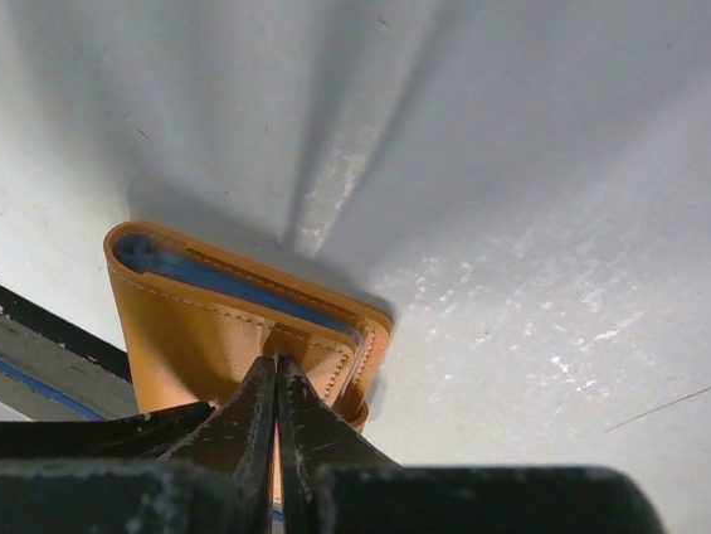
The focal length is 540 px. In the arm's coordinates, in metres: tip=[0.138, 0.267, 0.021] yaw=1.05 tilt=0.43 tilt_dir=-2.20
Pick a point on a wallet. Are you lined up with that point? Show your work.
Wallet: pixel (217, 311)
Going straight down, the gripper lands at: (295, 334)
Gap right in the image ≈ -0.016 m
Gap up in the image ≈ 0.017 m
Image right, in the arm's axes = (cos(yaw), sin(yaw)) = (cos(1.05), sin(1.05)) = (0.498, 0.867)
Image up, in the arm's axes = (-sin(yaw), cos(yaw)) = (-0.867, 0.498)
Move = gap right × image right + gap up × image up = -0.016 × (0.498, 0.867) + 0.017 × (-0.867, 0.498) = (-0.023, -0.005) m
Goal = tip + move = (0.138, 0.267) + (-0.023, -0.005) = (0.115, 0.262) m
Length of the move = √((-0.023)² + (-0.005)²) = 0.024 m
Lined up (within 0.02 m)? 0.024 ≥ 0.02, so no
